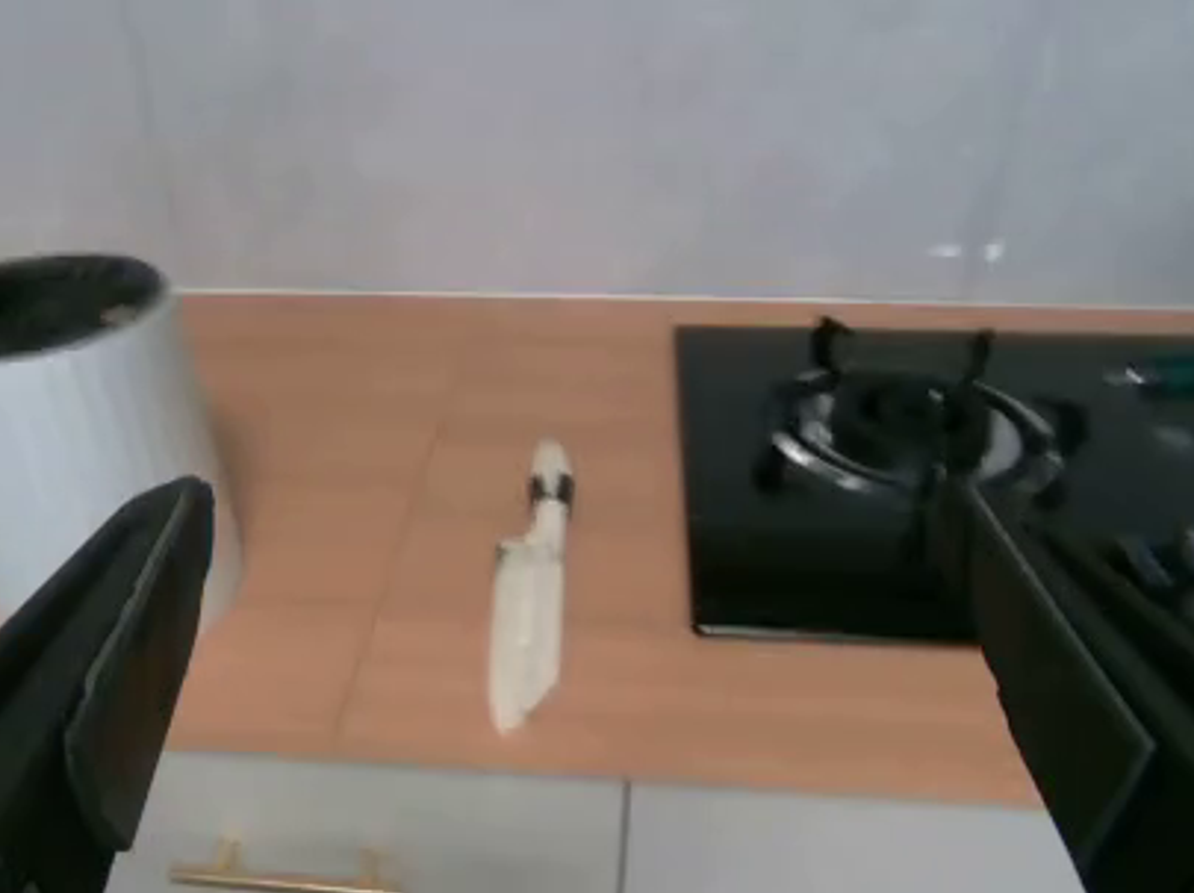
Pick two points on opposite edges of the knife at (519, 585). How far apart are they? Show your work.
Real size ≈ 4.2 cm
Edges: (493, 584), (564, 589)
Size in pixels = √((564 - 493)² + (589 - 584)²) = 71 px
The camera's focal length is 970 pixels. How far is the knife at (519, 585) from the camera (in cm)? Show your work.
Distance = focal length · real size / size in pixels = 970 · 4.2 / 71 = 57.4 cm
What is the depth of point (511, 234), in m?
0.917
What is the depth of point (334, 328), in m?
0.898
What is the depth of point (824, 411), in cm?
71.5
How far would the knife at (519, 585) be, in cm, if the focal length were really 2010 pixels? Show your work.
Distance = focal length · real size / size in pixels = 2010 · 4.2 / 71 = 118.9 cm
